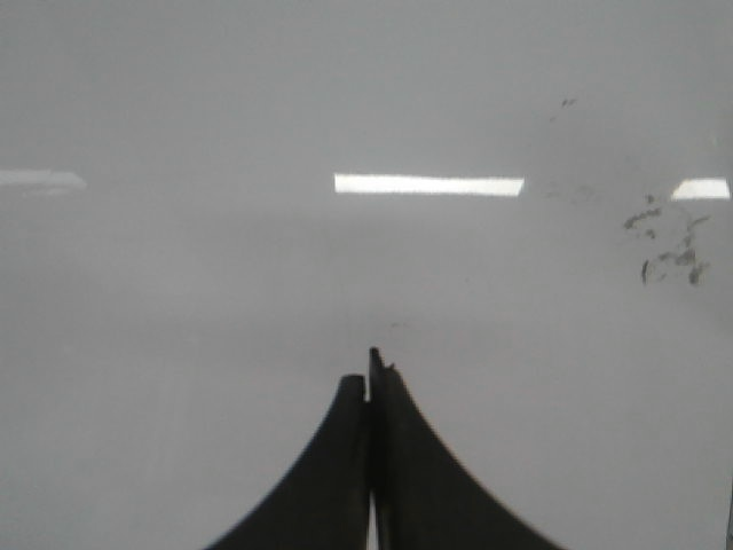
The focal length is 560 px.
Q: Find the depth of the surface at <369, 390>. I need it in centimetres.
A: 10.3
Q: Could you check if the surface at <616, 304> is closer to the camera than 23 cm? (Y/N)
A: N
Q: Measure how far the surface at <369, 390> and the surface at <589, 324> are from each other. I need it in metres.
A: 0.298
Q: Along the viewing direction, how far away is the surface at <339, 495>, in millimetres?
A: 72
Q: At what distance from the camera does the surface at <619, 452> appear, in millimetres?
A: 372
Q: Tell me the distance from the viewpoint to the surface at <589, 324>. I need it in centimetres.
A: 36.3
